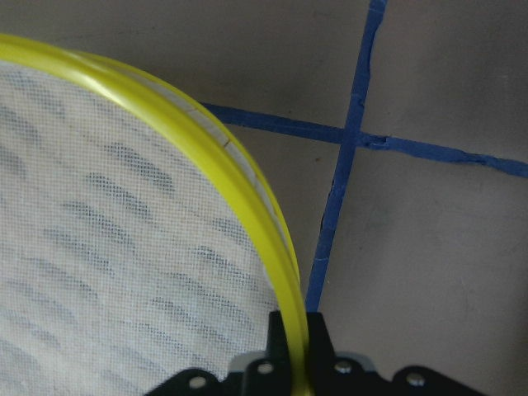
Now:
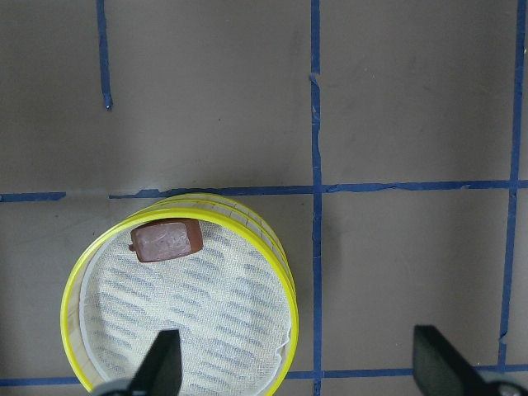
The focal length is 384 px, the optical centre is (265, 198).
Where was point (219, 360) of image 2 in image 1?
out of view
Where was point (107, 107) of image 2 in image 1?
out of view
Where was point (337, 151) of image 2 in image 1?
[402, 73]
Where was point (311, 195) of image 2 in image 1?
[336, 147]
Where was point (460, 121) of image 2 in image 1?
out of view
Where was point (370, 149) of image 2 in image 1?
[462, 83]
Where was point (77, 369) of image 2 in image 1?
out of view
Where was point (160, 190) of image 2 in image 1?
hidden
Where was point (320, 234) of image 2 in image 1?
[337, 221]
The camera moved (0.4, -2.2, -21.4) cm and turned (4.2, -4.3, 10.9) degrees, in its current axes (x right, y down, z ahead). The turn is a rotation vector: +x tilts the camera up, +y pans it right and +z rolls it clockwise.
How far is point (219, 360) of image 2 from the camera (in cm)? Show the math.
Same point in image 1: out of view, so can't triangulate
Estimated depth ≈ 39.3 cm
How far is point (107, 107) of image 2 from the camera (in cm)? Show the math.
Same point in image 1: out of view, so can't triangulate
Estimated depth ≈ 44.3 cm
